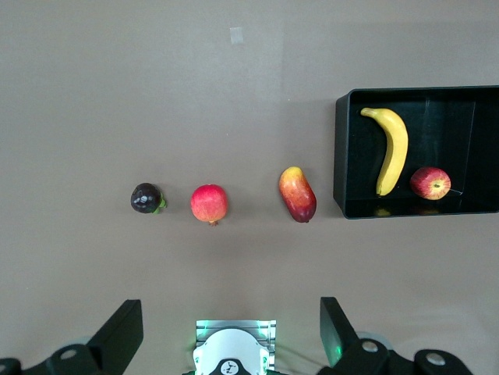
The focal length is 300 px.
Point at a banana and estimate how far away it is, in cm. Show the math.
Pixel: (388, 120)
Endpoints: (380, 107), (395, 182)
Size in pixels = sqrt((395 - 380)**2 + (182 - 107)**2) = 76 px
Real size ~ 15.6 cm
Depth = focal length * real size / size in pixels = 300 * 15.6 / 76 = 61.6 cm
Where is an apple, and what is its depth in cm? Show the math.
Pixel: (430, 181)
Endpoints: (423, 197), (438, 168)
Size in pixels = sqrt((438 - 423)**2 + (197 - 168)**2) = 33 px
Real size ~ 6.7 cm
Depth = focal length * real size / size in pixels = 300 * 6.7 / 33 = 60.9 cm
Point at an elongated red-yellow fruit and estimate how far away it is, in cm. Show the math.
Pixel: (295, 191)
Endpoints: (285, 170), (310, 219)
Size in pixels = sqrt((310 - 285)**2 + (219 - 170)**2) = 55 px
Real size ~ 11.4 cm
Depth = focal length * real size / size in pixels = 300 * 11.4 / 55 = 62.2 cm
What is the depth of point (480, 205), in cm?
62.4
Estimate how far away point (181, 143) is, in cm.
63.2
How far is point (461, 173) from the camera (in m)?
0.672
